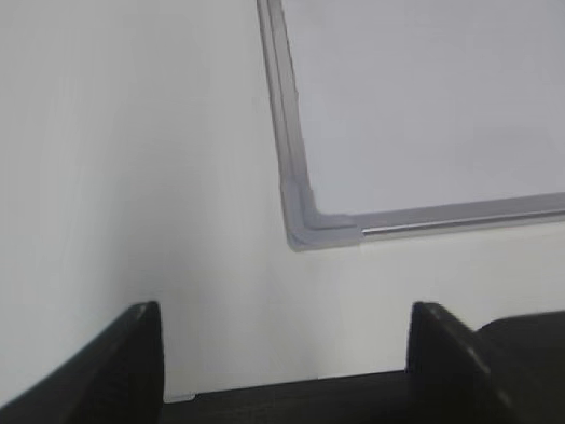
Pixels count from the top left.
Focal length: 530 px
What's the depth to the surface at (478,228)? No need to be exact. 36 centimetres
What's the camera depth reading for the surface at (528,268)? No need to be exact. 35 centimetres
What's the depth to the surface at (465,66)? No need to be exact. 40 centimetres
